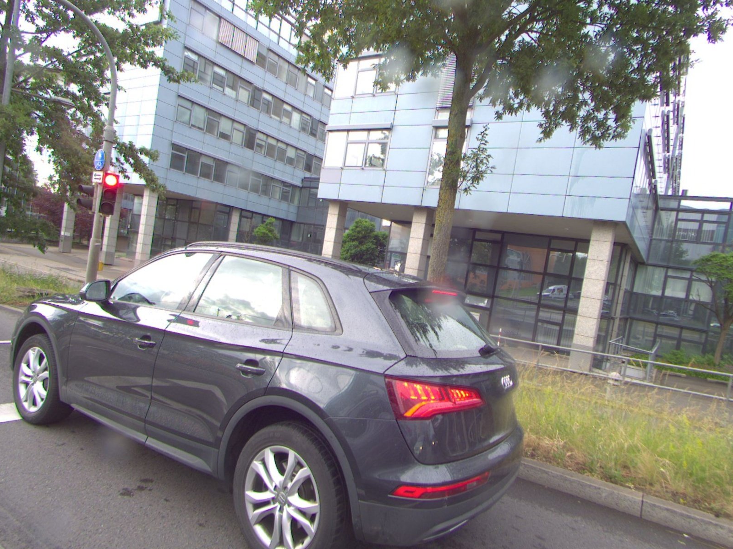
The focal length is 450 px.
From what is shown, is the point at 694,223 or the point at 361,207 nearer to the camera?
the point at 361,207

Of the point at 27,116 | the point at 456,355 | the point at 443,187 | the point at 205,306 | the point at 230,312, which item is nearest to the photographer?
the point at 205,306

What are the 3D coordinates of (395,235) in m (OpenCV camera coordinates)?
(1.77, -2.28, 27.77)

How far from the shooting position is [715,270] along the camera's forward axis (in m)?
17.8

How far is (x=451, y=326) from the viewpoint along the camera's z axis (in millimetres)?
3240

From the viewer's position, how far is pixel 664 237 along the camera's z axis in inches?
1082

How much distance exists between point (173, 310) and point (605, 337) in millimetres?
23541

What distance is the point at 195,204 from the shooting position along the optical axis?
4222 cm

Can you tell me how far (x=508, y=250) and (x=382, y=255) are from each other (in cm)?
1055

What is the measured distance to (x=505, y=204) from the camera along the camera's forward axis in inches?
694

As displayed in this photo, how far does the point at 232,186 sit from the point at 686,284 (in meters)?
33.3

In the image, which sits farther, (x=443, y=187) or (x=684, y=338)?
(x=684, y=338)

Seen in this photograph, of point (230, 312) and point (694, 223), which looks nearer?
point (230, 312)

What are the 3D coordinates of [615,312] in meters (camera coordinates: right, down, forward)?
(12.37, 1.81, 22.18)

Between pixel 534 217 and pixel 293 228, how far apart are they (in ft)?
102

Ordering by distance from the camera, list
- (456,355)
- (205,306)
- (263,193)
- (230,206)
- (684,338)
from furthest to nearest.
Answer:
(263,193)
(230,206)
(684,338)
(456,355)
(205,306)

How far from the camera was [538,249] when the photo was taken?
23.0m

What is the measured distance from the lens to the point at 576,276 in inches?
999

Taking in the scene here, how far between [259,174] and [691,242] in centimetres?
3310

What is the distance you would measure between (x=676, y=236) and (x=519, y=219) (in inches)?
589

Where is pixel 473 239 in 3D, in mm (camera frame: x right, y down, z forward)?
(5927, -1887, 24870)

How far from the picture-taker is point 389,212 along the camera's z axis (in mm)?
24100

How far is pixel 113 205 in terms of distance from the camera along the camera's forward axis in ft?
30.5
